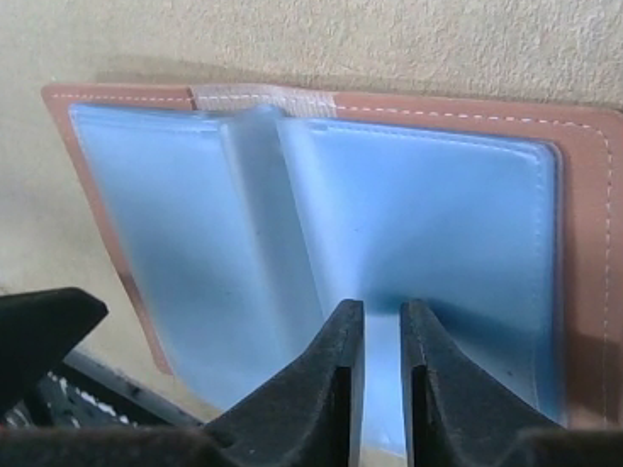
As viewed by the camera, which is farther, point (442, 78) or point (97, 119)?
point (97, 119)

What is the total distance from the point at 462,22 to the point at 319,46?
0.034 metres

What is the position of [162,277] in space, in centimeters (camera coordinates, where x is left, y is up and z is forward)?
(4.2, -1.2, 19.4)

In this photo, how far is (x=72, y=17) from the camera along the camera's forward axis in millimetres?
189

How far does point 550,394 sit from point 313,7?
9.1 cm

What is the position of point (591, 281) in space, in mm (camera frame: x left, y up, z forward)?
(-50, -8, 114)

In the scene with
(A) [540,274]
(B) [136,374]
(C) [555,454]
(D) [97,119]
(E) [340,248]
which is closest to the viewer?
(C) [555,454]

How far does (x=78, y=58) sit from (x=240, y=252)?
0.264ft

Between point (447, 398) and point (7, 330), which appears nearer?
point (447, 398)

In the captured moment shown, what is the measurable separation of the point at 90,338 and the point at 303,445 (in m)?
0.260

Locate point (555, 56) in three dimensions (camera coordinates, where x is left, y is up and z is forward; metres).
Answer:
(-0.039, 0.028, 0.103)

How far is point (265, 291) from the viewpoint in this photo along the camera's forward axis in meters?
0.165

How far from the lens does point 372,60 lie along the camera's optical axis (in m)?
0.128

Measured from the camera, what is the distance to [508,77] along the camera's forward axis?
0.362ft

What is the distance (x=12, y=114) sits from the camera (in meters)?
0.244

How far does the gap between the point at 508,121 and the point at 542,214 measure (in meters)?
0.017

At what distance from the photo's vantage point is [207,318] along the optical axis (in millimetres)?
190

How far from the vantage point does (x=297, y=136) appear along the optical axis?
0.472ft

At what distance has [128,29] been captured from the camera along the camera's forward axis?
0.574 ft

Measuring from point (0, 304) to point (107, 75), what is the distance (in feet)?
0.228

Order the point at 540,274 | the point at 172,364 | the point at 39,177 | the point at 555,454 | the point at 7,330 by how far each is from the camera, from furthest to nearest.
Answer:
the point at 39,177 > the point at 172,364 > the point at 7,330 > the point at 540,274 > the point at 555,454

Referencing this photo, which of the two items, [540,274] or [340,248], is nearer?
[540,274]

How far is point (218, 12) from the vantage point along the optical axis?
0.150 metres
